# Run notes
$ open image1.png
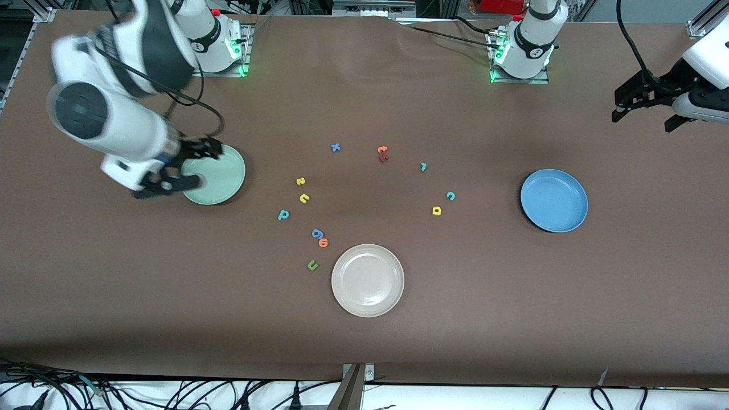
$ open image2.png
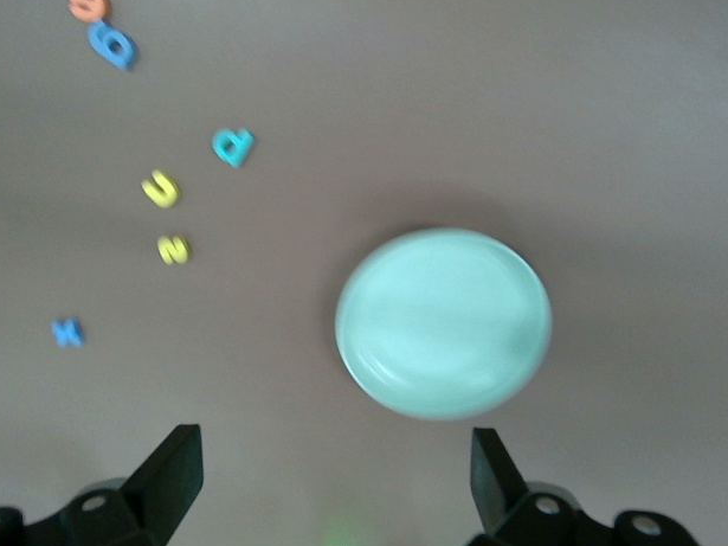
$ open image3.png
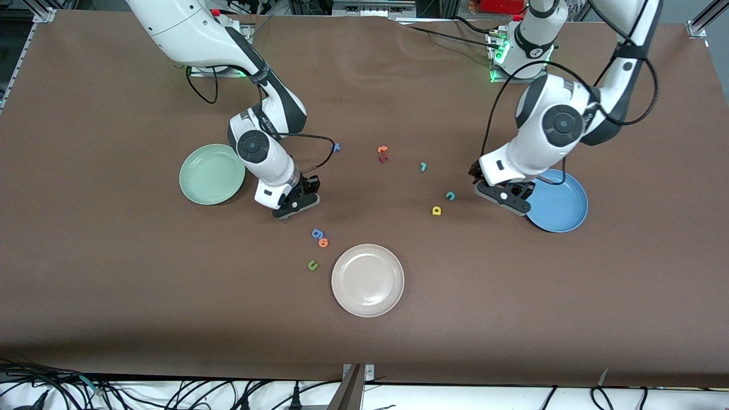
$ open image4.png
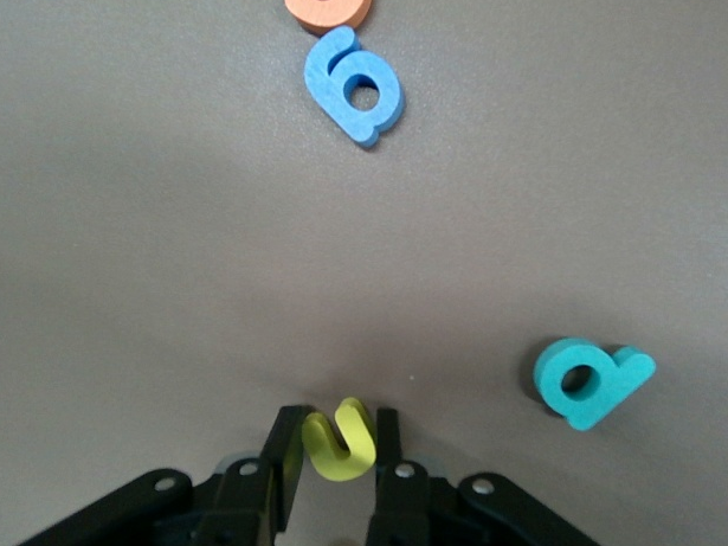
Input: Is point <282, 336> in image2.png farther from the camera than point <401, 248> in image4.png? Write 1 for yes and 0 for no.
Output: 1
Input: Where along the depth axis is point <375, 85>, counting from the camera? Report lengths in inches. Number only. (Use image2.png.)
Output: 14.8
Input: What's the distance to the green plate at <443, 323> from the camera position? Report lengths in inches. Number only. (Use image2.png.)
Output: 17.7
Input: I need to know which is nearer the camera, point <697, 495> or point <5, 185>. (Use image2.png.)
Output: point <5, 185>
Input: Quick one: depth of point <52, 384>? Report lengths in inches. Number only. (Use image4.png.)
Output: 7.0
